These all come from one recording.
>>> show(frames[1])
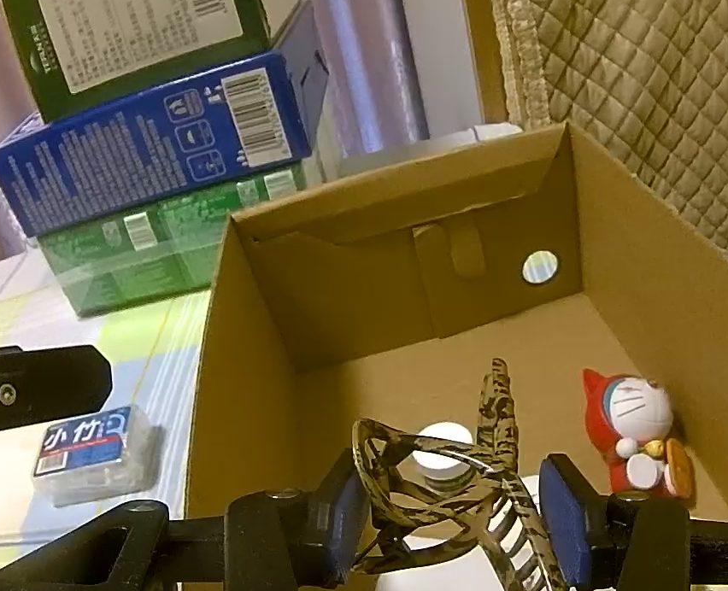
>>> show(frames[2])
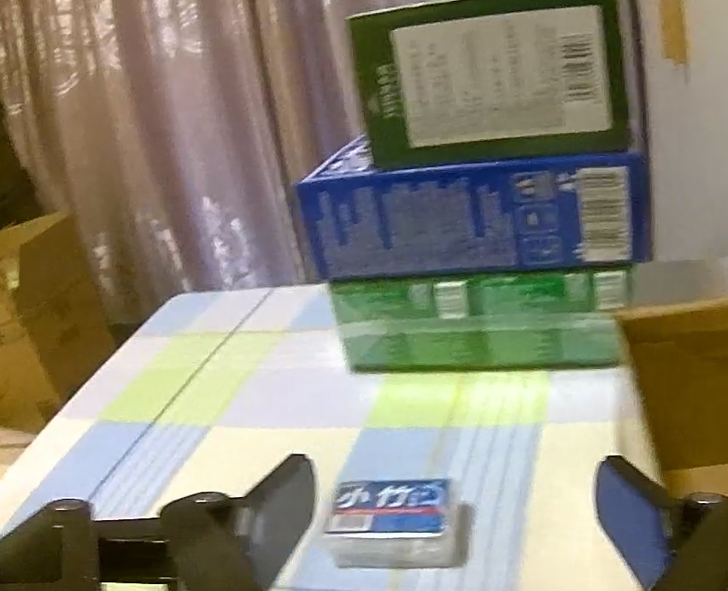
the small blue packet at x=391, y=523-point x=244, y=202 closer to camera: the small blue packet at x=391, y=523
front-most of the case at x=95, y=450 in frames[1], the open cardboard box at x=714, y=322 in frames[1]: the open cardboard box
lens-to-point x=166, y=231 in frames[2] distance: 71 inches
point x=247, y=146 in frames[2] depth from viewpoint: 64 inches
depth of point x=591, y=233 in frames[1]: 15 inches
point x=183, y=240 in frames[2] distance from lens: 71 inches
